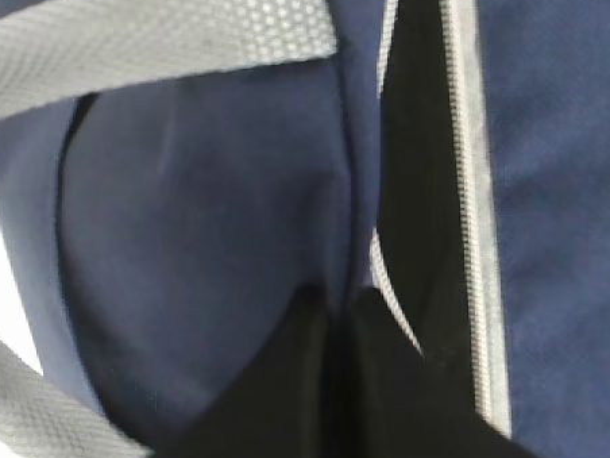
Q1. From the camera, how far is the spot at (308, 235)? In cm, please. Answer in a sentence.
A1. From where the picture was taken, the spot at (308, 235) is about 12 cm away.

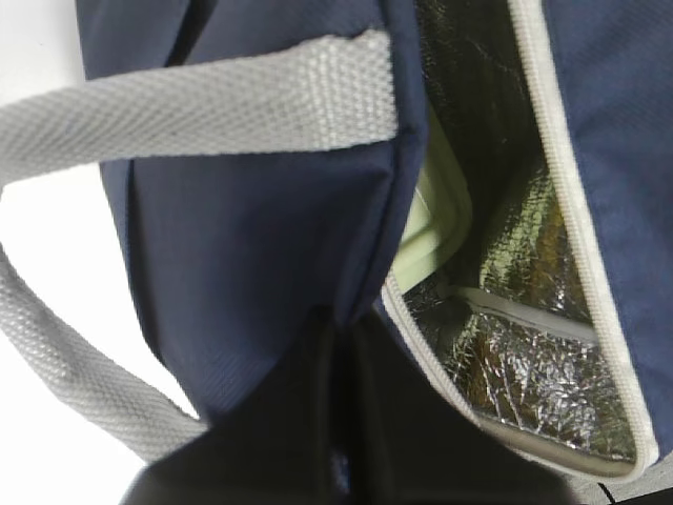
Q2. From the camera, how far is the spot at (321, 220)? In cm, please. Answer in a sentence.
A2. From where the picture was taken, the spot at (321, 220) is about 11 cm away.

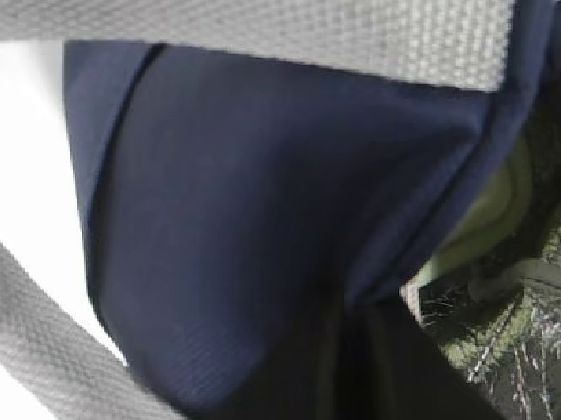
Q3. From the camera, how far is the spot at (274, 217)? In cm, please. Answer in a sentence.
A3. From where the picture was taken, the spot at (274, 217) is about 12 cm away.

